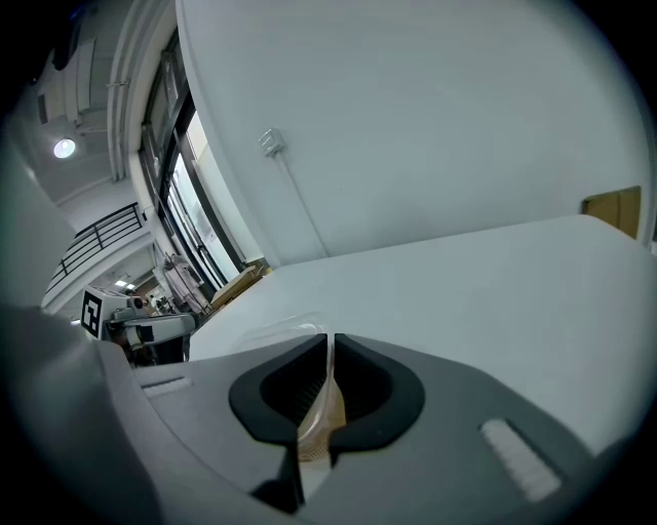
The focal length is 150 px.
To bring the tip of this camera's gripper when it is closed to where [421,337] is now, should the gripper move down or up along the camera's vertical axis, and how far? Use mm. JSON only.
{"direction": "down", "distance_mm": 50}

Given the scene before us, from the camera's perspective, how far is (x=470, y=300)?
0.172 metres

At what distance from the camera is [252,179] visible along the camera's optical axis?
0.621m

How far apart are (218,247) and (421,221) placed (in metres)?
2.042

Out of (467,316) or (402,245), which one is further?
(402,245)

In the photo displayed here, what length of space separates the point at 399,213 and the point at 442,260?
245mm

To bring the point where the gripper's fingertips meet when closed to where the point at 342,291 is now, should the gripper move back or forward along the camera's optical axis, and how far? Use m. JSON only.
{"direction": "forward", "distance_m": 0.243}

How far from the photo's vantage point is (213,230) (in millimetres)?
1511

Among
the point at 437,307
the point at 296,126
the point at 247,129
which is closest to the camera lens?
the point at 437,307

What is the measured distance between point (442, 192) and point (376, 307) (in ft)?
1.292

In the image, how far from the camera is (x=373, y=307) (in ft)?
0.870

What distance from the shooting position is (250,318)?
41.3 cm

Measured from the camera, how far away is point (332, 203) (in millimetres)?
541

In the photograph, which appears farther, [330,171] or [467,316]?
[330,171]

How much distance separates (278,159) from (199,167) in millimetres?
1463

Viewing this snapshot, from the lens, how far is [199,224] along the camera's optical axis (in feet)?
5.283

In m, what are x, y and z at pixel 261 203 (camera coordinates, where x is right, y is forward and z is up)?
(-0.319, 0.665, 0.259)

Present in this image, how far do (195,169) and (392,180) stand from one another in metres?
1.930

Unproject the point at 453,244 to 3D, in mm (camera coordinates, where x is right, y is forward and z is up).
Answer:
(275, 291, 32)

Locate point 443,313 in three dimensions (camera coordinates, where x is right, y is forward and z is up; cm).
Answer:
(16.1, 18.3, -7.7)

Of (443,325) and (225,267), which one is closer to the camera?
(443,325)

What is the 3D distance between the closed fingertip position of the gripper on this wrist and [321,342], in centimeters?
1.1

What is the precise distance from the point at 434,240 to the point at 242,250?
65.45 inches

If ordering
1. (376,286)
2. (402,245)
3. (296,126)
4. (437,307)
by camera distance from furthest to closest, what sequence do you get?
(296,126) → (402,245) → (376,286) → (437,307)

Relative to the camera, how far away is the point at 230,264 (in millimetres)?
1692

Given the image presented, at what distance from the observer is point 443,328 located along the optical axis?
0.164 m

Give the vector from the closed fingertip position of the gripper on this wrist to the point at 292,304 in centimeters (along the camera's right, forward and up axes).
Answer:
(-9.3, 29.0, -6.7)
